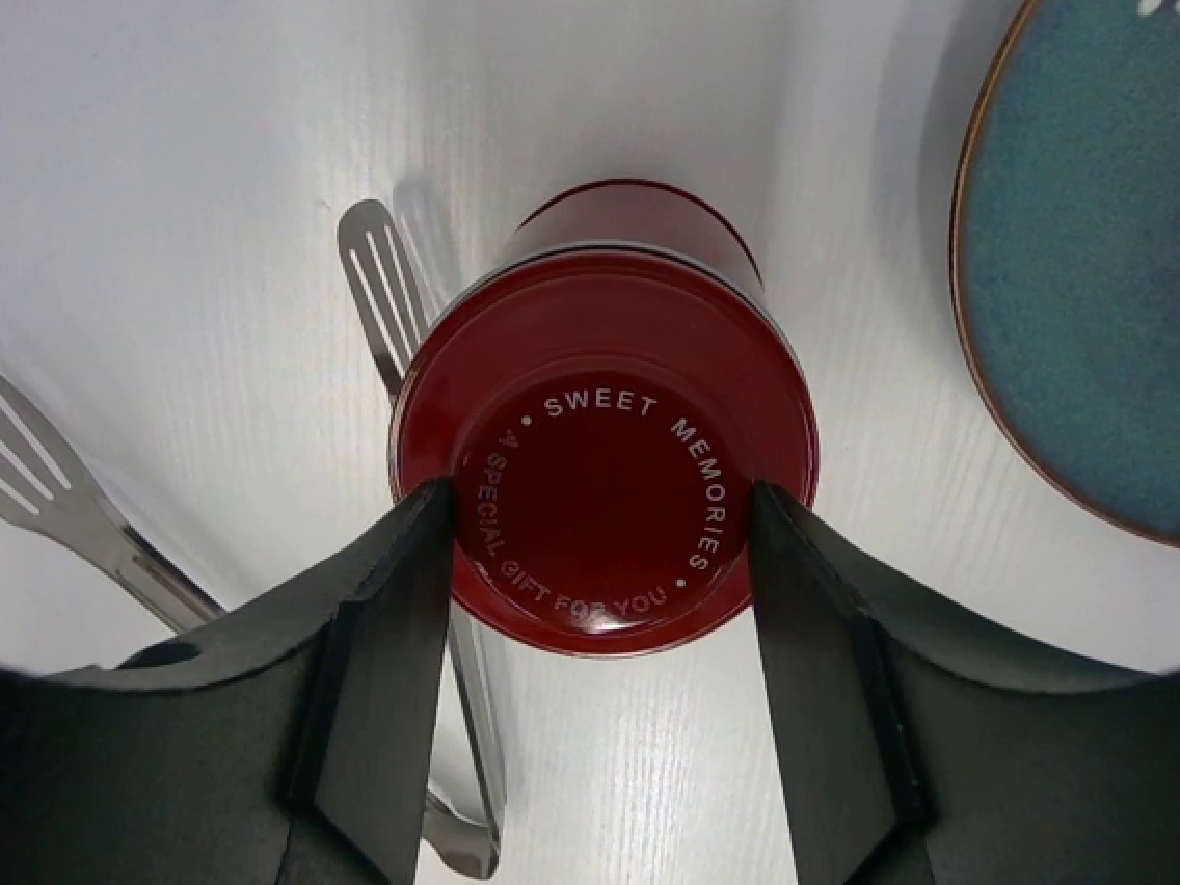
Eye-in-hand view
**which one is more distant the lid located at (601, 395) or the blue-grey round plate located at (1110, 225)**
blue-grey round plate

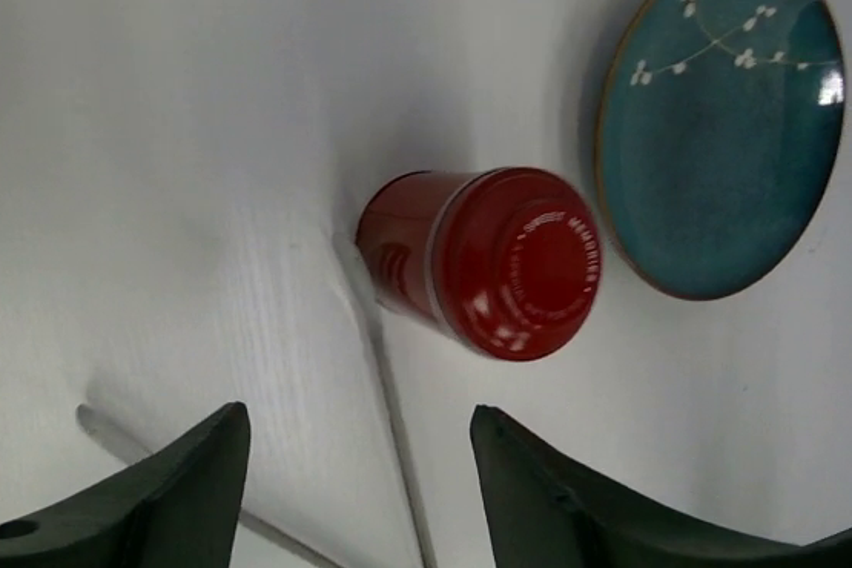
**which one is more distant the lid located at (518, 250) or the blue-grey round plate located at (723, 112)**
blue-grey round plate

